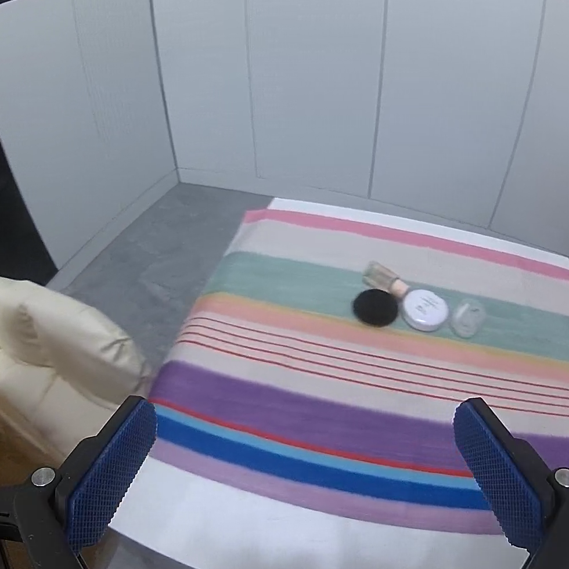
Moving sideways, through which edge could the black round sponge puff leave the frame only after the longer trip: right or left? left
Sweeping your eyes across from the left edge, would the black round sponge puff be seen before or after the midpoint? after
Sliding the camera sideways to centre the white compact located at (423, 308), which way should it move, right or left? right
